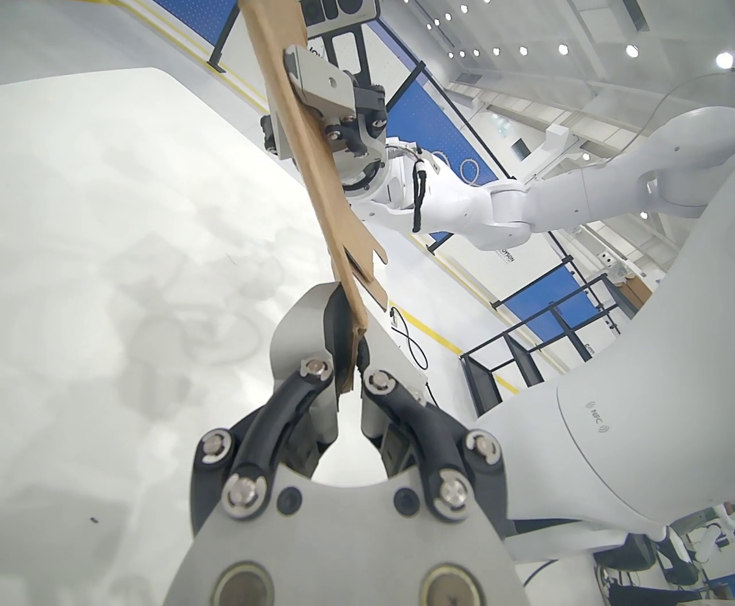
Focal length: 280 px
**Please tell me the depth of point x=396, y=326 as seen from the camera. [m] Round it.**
1.85 m.

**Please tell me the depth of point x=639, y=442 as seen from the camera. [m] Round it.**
0.27 m.

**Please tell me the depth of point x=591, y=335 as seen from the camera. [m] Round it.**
3.37 m.

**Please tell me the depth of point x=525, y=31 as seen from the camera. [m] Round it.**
3.96 m.

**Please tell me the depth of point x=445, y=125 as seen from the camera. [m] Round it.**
2.56 m.

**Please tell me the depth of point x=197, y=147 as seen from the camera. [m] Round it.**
0.41 m.

